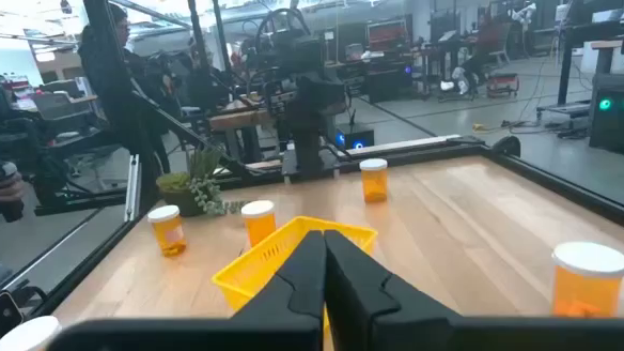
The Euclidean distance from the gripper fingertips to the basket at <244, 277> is 263 mm.
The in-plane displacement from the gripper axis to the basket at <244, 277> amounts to 62 mm left and 150 mm down.
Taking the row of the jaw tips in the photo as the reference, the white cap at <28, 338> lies below it.
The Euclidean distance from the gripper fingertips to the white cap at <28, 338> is 304 mm.
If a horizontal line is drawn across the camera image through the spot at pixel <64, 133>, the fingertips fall below it.
